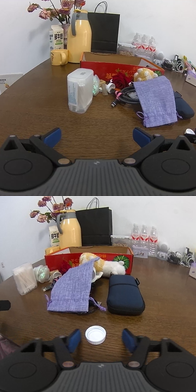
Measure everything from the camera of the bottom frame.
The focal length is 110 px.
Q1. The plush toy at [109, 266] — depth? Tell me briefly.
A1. Its depth is about 0.311 metres.

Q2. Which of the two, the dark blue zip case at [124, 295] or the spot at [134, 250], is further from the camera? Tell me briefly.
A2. The more distant is the spot at [134, 250].

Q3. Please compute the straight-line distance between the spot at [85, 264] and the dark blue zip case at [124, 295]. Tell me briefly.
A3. 0.107 metres

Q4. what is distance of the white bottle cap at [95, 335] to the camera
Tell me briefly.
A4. The camera is 0.153 metres from the white bottle cap at [95, 335].

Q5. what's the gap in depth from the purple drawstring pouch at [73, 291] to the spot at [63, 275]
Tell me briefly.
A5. About 0.038 metres.

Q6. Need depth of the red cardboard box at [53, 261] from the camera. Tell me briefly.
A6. Roughly 0.392 metres from the viewpoint.

